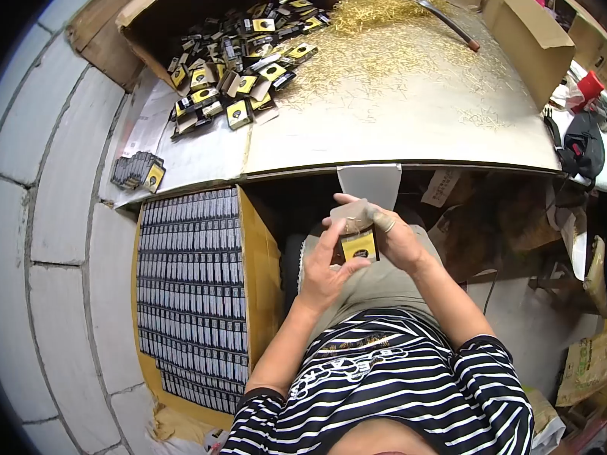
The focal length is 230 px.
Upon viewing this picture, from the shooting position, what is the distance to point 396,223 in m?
0.29

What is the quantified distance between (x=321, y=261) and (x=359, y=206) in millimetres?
90

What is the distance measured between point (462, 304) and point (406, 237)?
0.15 m

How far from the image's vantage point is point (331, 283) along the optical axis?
0.31m

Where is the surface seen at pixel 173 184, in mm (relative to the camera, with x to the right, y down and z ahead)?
(-326, -109, 512)

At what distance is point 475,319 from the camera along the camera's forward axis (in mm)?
274

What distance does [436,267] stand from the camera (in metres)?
0.30

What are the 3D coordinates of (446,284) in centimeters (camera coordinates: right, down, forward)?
(21.6, 8.7, 30.0)

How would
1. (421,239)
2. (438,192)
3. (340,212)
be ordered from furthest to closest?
(438,192) → (421,239) → (340,212)

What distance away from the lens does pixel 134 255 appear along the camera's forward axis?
0.54 metres

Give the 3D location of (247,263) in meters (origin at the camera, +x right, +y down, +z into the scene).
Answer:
(-0.114, 0.073, 0.463)

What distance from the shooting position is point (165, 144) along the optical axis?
1.808ft

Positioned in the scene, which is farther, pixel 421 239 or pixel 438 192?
pixel 438 192

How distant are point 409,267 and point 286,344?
22.7 centimetres

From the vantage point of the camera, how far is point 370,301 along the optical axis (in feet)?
1.56

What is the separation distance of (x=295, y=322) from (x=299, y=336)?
2.4cm

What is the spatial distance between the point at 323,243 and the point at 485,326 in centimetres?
30.4

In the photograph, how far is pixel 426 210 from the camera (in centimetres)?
79.5

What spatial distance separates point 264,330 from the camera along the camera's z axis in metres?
0.48

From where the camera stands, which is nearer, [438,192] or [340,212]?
[340,212]

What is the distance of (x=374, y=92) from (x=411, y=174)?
1.797 feet

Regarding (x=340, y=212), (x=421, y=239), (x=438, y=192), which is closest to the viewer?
(x=340, y=212)
